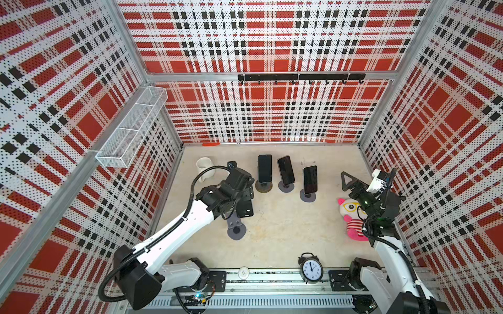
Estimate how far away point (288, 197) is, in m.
1.003
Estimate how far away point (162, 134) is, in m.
1.086
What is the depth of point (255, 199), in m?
0.983
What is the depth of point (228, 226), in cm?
82.6
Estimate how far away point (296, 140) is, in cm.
127.3
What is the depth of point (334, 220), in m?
0.917
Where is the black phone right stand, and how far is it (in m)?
(310, 185), 0.922 m
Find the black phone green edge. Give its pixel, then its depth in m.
(265, 161), 0.948 m
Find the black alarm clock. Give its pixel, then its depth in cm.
(312, 270), 75.0 cm
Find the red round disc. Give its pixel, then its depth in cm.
(205, 144), 123.6 cm
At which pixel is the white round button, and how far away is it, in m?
(243, 272), 0.762 m
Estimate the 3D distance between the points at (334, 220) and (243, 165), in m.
0.563
